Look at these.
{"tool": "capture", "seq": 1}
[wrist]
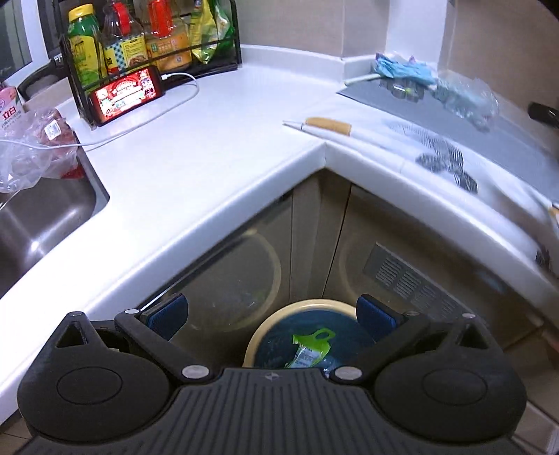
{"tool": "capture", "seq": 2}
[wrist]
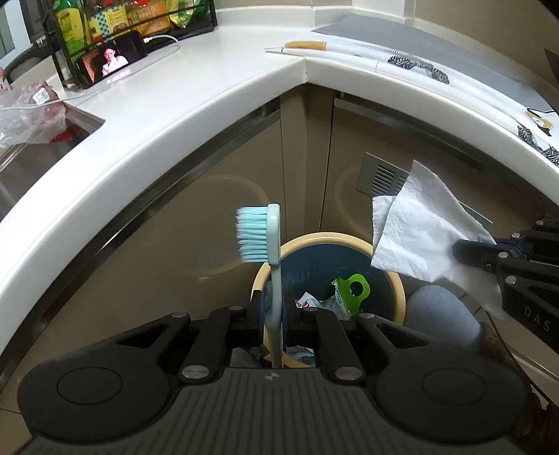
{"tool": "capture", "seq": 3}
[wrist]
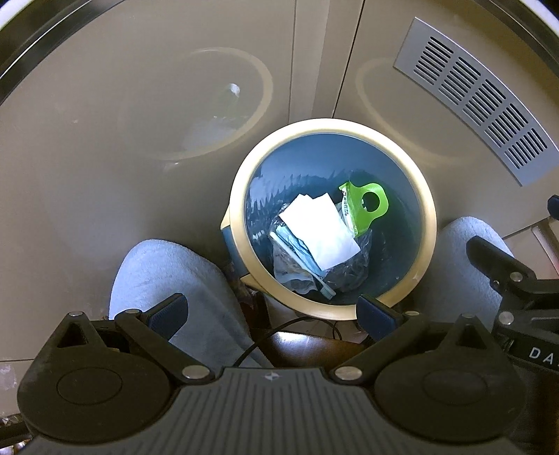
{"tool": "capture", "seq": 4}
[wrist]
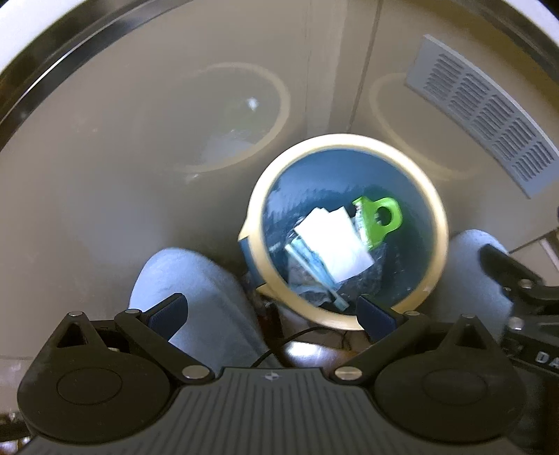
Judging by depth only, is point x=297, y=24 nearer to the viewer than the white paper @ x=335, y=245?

yes

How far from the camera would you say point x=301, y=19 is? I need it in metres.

approximately 0.208 m

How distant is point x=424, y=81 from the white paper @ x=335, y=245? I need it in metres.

approximately 0.340 m

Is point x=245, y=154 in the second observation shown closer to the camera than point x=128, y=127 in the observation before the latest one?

no

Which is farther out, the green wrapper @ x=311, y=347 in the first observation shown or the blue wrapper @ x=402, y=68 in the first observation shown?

the green wrapper

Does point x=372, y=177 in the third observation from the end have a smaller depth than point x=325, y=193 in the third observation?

yes

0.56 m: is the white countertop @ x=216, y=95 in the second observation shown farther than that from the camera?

no

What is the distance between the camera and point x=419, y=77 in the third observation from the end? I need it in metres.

approximately 0.240 m

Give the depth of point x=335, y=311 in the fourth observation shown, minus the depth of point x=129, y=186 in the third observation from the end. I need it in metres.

0.311 m

